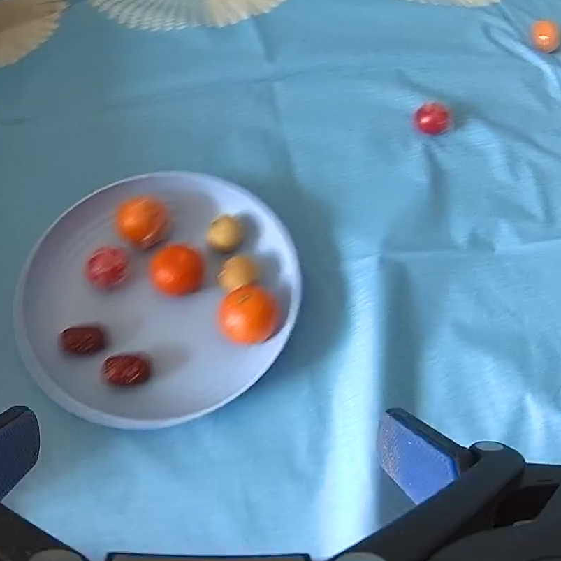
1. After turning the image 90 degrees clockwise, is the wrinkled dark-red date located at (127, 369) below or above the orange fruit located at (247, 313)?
Above.
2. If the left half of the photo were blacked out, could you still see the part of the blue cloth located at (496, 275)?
Yes.
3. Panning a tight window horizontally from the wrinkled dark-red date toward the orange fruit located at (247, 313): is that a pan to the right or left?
Right.
